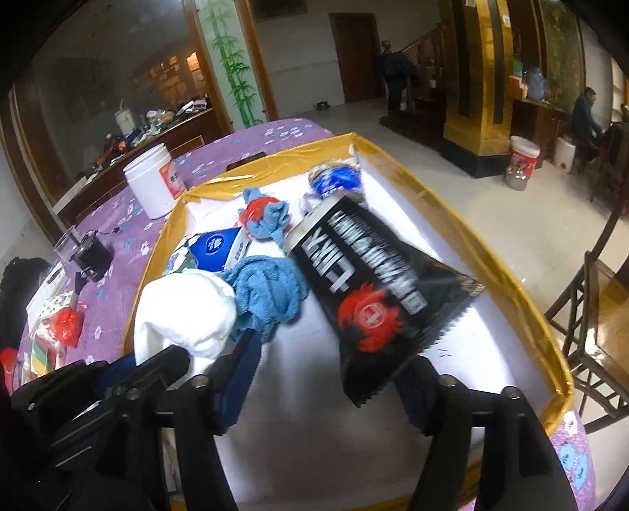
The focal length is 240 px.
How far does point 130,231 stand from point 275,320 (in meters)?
0.370

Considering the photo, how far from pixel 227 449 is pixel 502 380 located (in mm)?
157

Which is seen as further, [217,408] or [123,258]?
[123,258]

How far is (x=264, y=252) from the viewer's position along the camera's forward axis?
0.204 meters

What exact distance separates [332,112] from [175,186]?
157.66 inches

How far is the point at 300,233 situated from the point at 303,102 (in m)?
4.523

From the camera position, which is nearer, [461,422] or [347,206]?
[461,422]

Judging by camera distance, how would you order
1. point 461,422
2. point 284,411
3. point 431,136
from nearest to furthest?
point 461,422, point 284,411, point 431,136

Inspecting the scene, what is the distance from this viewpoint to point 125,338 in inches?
4.79

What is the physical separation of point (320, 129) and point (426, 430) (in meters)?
0.533

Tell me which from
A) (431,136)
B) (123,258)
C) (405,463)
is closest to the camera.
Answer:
(405,463)

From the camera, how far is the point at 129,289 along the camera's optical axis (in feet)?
0.715

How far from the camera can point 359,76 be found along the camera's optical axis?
344.7 centimetres

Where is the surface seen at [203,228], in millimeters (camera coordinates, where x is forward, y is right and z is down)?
(258, -137, -50)

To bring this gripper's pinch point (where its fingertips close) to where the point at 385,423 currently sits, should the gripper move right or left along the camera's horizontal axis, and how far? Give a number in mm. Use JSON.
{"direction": "right", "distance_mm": 31}

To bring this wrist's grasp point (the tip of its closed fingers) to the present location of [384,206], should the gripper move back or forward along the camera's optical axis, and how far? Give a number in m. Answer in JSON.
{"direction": "forward", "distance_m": 0.080}

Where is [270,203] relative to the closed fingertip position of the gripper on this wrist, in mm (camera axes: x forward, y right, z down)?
(59, -42, -91)

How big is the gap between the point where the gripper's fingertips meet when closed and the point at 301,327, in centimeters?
2.3

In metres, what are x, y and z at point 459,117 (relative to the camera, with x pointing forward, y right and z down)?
(1.391, 1.097, -1.210)

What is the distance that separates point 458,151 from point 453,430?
2.161 meters

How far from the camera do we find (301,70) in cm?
311.5

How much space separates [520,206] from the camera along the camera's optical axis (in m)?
1.263

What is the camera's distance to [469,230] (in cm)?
11.6

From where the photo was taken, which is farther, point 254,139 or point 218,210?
point 254,139

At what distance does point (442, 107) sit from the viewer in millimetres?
1931

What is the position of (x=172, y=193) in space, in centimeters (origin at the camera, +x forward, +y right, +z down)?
(31.8, -23.5, -12.3)

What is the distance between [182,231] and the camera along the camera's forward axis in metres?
0.241
